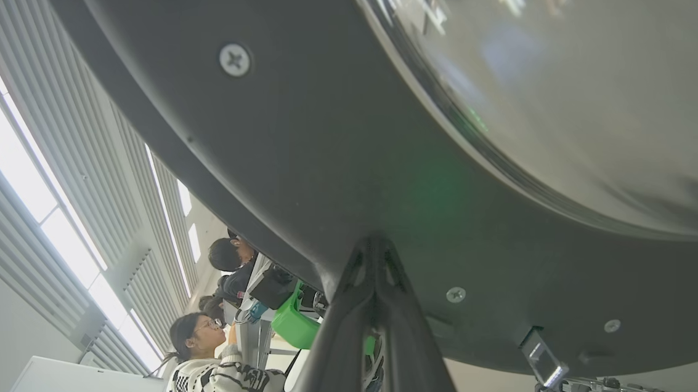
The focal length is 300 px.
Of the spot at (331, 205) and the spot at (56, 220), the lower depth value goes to the spot at (331, 205).
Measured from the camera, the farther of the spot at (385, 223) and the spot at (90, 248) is the spot at (90, 248).
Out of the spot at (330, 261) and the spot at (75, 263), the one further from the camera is the spot at (75, 263).
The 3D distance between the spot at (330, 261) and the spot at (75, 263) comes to 2.74 meters.
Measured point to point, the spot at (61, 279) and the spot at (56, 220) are 0.42 meters apart.
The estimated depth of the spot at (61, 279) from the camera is 2.00 meters.
